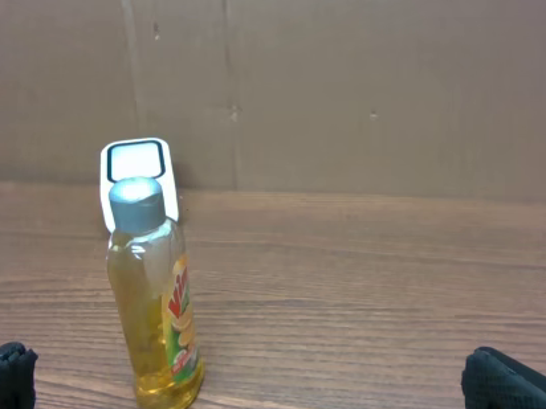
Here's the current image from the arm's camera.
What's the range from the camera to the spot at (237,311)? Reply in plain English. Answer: Along the camera's viewing axis, the spot at (237,311) is 39.4 centimeters out.
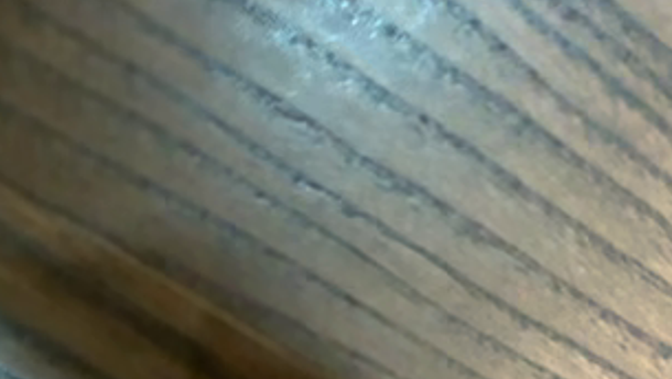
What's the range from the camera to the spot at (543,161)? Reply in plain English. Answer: Along the camera's viewing axis, the spot at (543,161) is 10.0 centimeters out.
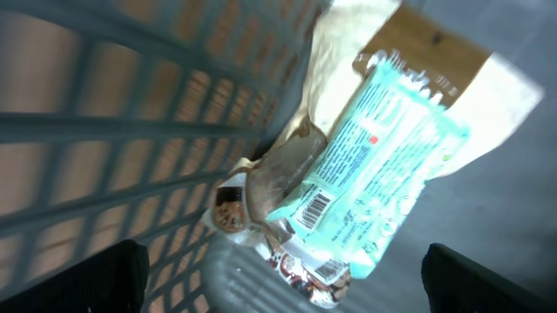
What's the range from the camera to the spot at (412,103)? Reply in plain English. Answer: Along the camera's viewing axis, the spot at (412,103) is 17.5 centimeters out.
